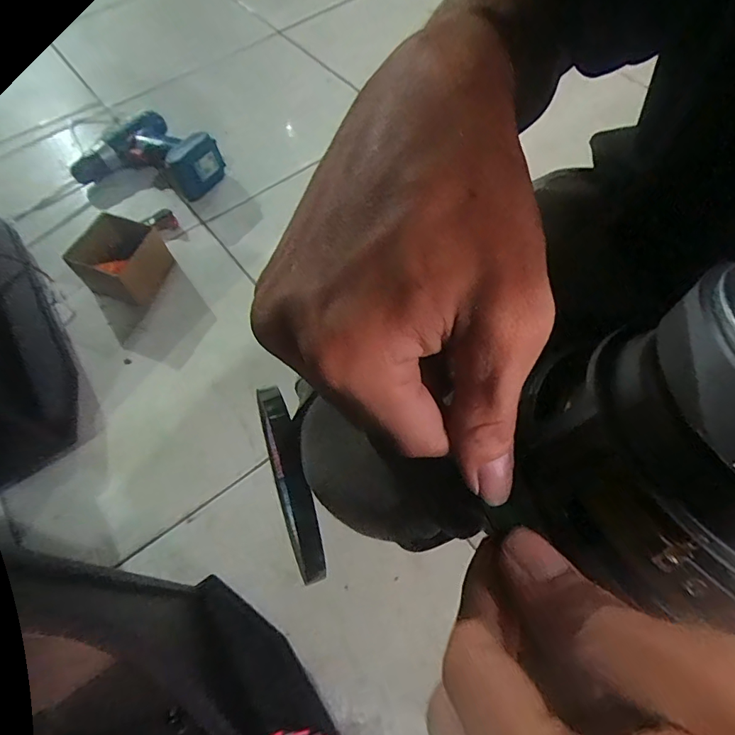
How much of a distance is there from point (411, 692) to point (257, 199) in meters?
0.71

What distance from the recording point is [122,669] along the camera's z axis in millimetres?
436

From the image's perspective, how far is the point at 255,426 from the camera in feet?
1.86

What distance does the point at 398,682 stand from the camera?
453 mm

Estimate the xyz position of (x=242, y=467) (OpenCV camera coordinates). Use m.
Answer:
(-0.148, 0.119, 0.556)

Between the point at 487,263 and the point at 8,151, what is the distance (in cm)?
105.1

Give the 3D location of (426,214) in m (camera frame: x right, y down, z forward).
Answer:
(0.015, -0.038, 0.116)

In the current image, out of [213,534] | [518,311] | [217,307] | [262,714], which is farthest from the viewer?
[217,307]

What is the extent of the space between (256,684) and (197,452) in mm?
250

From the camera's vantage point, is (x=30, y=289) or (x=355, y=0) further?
(x=355, y=0)

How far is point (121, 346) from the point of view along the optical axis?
25.16 inches

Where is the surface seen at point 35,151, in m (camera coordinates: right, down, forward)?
(-0.591, -0.385, 0.838)

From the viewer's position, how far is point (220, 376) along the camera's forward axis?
610mm

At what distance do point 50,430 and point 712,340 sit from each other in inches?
24.10

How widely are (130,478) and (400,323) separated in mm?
544

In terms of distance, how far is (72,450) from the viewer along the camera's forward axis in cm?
55.8

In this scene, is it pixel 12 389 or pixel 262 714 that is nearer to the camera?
pixel 262 714

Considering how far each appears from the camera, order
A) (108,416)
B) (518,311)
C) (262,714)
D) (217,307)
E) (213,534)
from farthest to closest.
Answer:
1. (217,307)
2. (108,416)
3. (213,534)
4. (262,714)
5. (518,311)

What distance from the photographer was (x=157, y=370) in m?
0.62

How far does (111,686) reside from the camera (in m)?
0.43

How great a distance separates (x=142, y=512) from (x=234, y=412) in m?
0.15

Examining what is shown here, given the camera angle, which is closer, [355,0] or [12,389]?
[12,389]

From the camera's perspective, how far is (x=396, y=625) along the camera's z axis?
0.48 metres
